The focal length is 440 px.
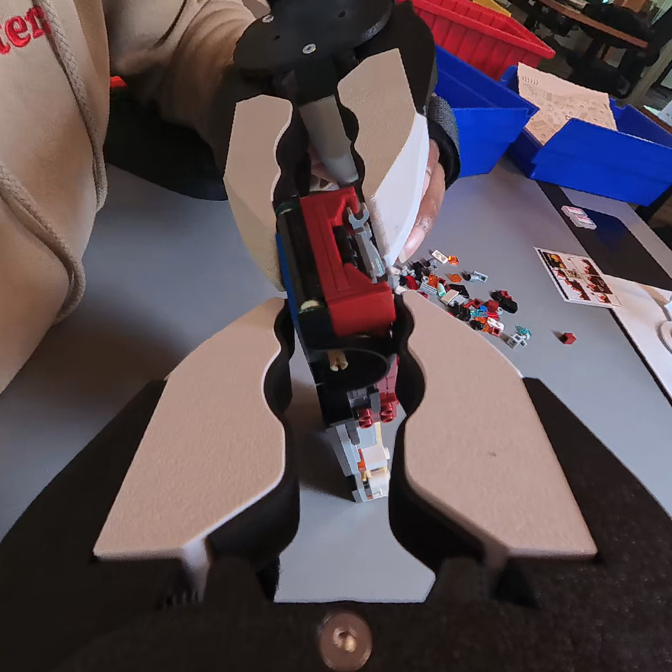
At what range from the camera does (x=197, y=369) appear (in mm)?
97

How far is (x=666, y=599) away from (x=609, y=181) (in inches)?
32.56

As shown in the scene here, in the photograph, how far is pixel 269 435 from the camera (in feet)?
0.267

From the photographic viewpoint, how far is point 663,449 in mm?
359

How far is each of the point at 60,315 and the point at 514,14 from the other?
181.24 inches

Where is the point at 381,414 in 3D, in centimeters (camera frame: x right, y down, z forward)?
(1.7, 2.8, 16.2)

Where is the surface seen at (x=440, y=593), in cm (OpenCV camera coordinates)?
(1.3, 3.3, 5.7)

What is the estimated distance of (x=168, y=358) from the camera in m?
0.281

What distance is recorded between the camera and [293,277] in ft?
0.378

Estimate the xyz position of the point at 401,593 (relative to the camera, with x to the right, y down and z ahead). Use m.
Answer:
(0.034, 0.131, 0.228)

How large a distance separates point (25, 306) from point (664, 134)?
94.5cm

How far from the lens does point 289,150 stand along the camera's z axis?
0.577 feet

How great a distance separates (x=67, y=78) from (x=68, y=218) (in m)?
0.074

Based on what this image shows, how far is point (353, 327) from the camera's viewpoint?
0.363 feet

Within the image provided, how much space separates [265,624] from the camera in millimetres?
52

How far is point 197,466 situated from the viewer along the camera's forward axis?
0.075 meters
